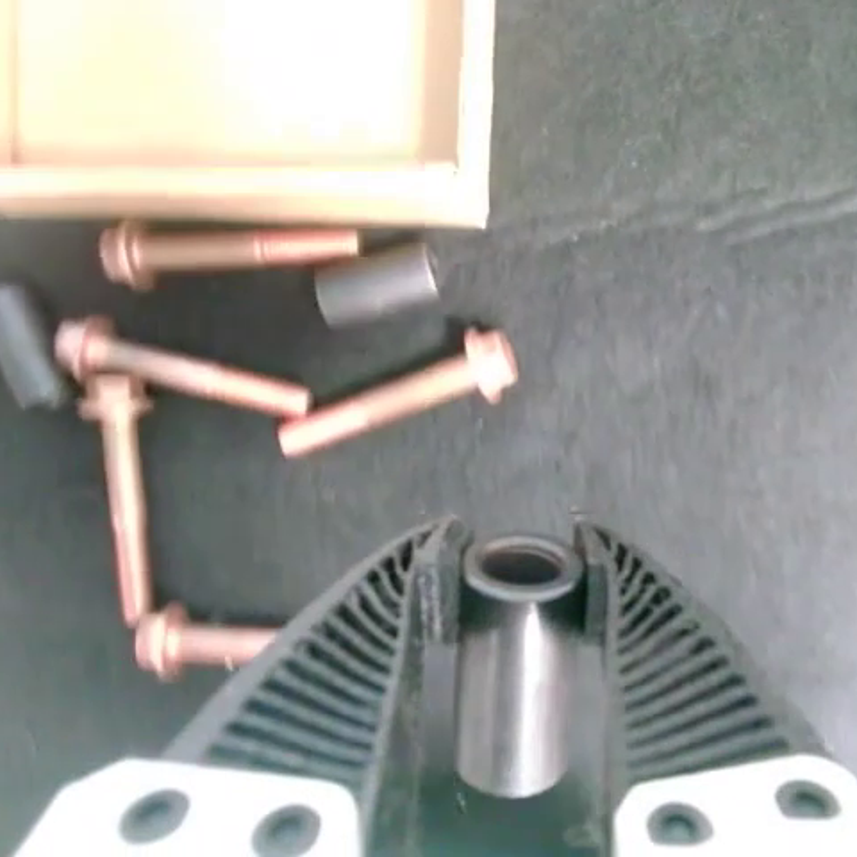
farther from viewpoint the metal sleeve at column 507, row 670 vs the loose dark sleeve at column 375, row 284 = the loose dark sleeve
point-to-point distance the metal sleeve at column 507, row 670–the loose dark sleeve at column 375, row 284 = 6 inches
